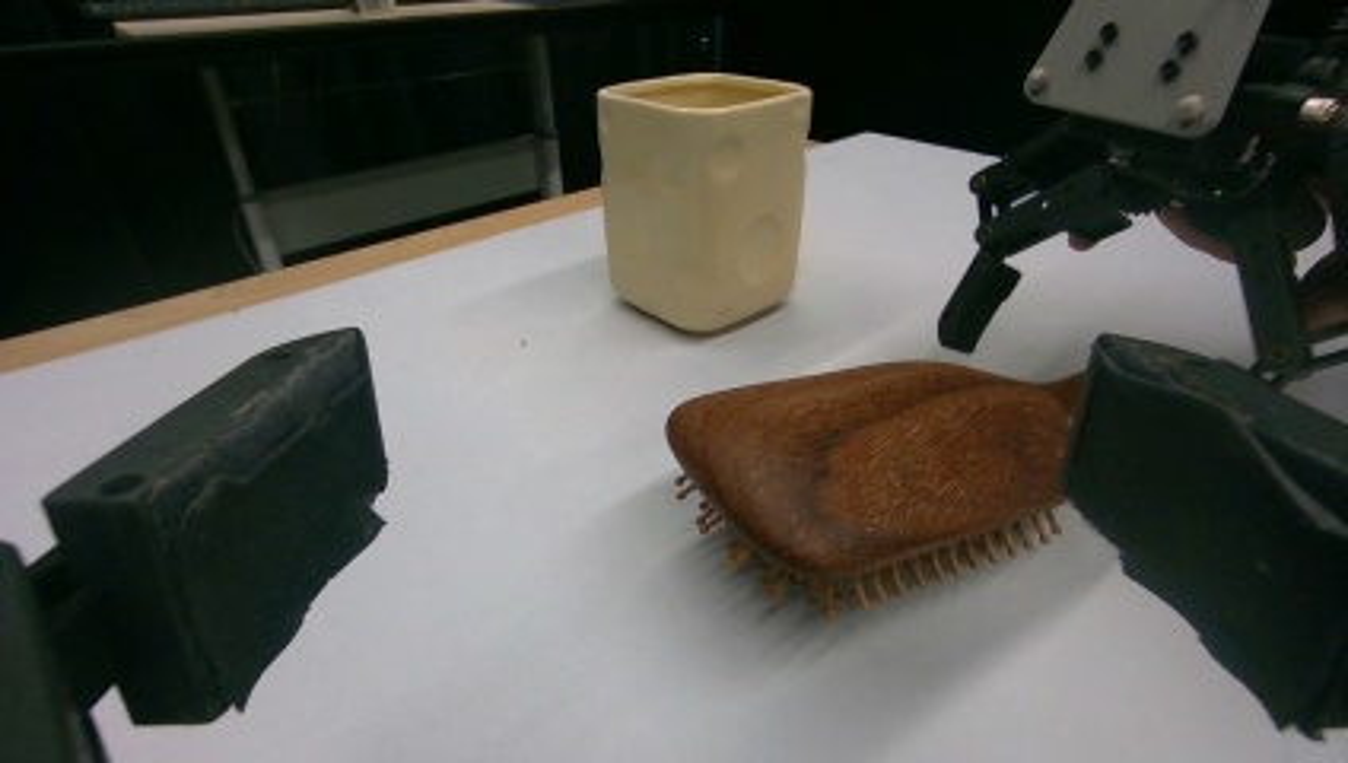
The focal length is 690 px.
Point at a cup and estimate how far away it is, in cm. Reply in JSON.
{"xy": [704, 198], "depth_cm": 30.1}
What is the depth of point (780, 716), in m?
0.177
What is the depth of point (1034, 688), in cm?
18.3
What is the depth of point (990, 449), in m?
0.207
